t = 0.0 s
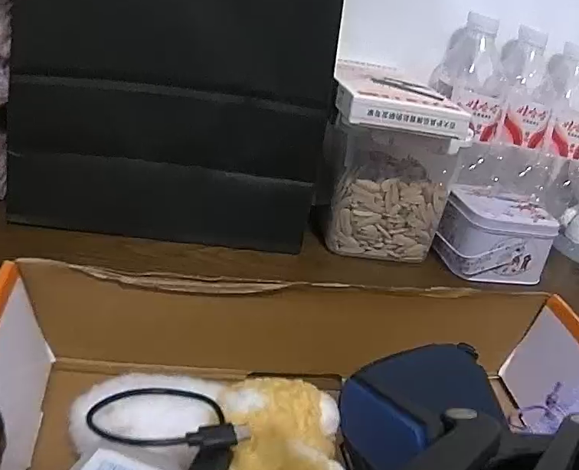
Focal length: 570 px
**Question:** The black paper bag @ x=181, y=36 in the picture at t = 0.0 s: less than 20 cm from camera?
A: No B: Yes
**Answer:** A

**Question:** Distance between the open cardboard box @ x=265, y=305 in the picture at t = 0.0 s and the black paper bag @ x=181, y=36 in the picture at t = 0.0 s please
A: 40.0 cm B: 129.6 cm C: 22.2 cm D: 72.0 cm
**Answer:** C

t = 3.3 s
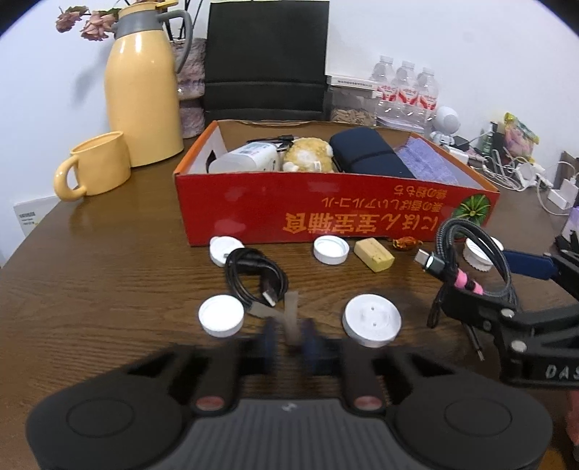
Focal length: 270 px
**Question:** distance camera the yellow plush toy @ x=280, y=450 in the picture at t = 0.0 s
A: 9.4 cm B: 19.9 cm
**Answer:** B

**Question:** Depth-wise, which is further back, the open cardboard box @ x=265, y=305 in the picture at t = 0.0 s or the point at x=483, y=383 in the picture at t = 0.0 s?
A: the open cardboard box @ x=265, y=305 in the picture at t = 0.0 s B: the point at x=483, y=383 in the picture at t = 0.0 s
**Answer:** A

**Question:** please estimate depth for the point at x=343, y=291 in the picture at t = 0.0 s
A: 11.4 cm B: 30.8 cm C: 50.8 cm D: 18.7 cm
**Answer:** B

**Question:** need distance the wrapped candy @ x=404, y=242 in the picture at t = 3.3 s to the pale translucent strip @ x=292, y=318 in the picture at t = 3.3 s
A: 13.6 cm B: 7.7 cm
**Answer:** A

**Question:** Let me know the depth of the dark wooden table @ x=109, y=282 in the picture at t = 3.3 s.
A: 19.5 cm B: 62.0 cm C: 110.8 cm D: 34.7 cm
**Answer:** A

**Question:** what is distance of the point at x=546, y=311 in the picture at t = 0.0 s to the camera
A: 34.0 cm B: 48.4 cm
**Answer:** A

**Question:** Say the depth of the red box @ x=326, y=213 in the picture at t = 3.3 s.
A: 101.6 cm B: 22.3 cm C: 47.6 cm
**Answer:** B

